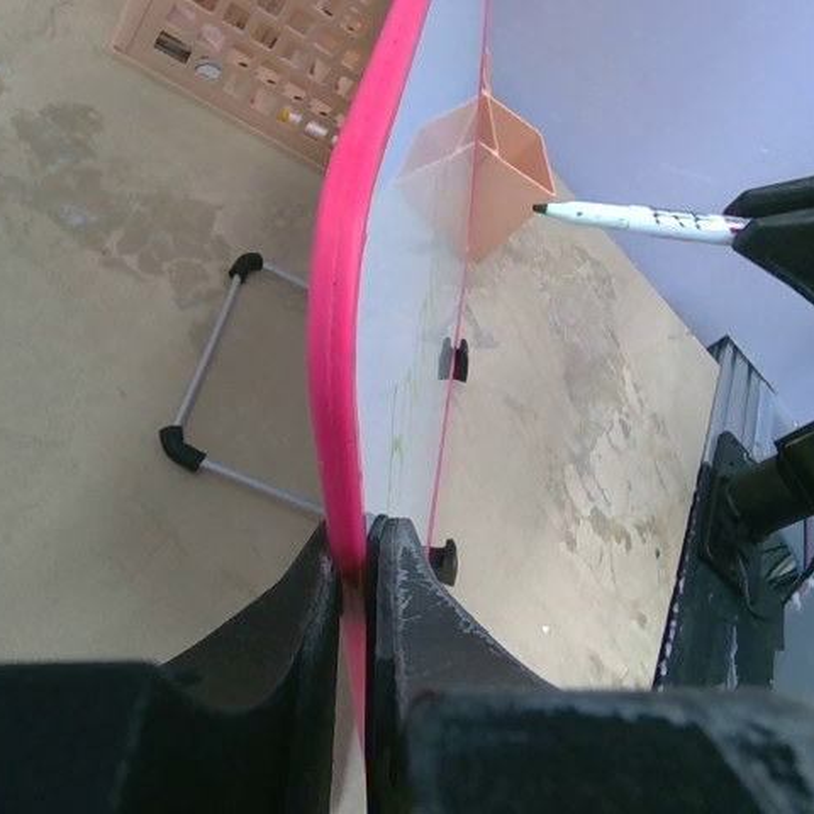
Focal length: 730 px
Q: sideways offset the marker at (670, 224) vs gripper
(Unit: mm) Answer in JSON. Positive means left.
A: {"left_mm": -101}
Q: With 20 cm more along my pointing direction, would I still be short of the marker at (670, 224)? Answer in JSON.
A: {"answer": false}
